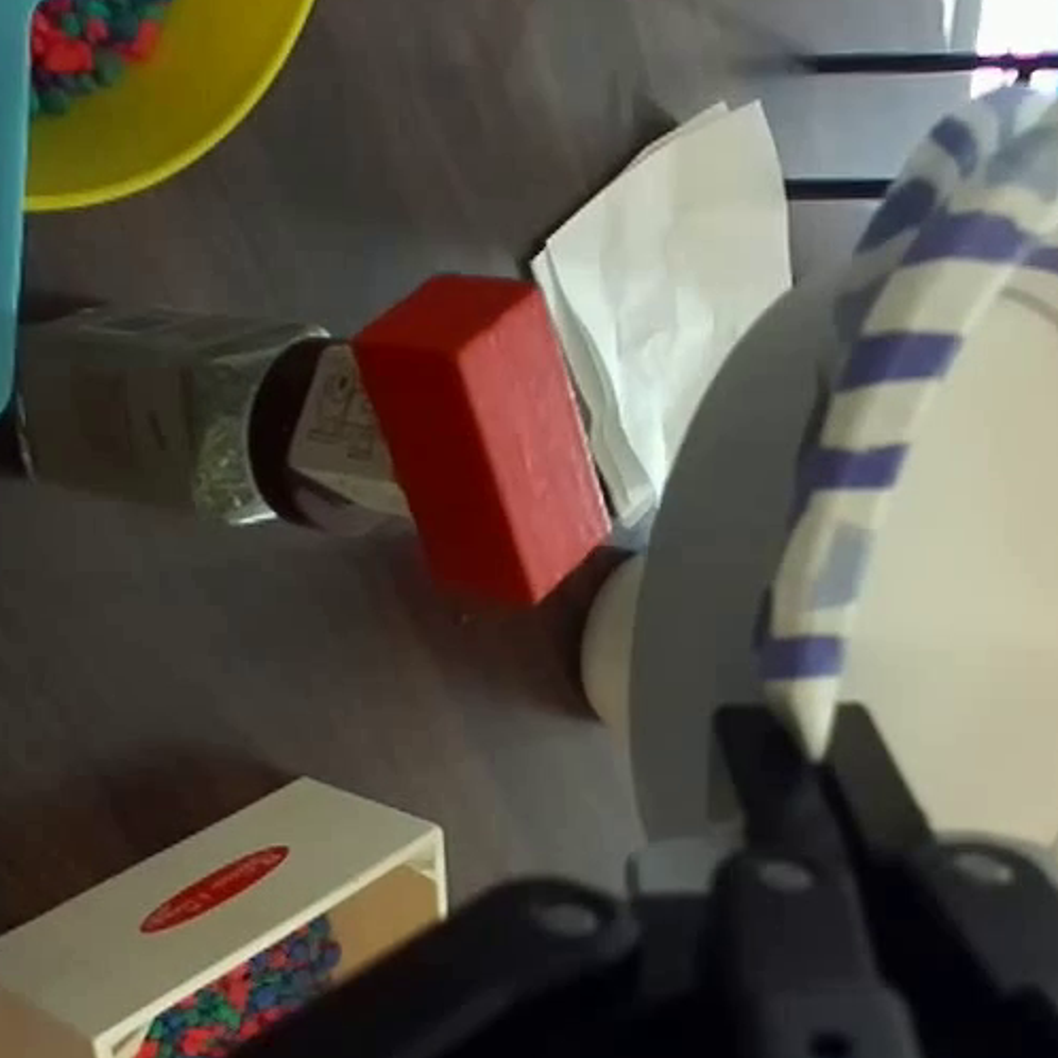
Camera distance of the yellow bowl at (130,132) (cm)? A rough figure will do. 35 cm
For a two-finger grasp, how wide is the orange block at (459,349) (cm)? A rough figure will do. 4 cm
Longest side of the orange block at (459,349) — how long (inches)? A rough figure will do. 3 in
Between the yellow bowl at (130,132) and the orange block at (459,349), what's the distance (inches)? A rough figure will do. 4 in
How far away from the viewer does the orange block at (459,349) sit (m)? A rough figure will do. 0.29 m
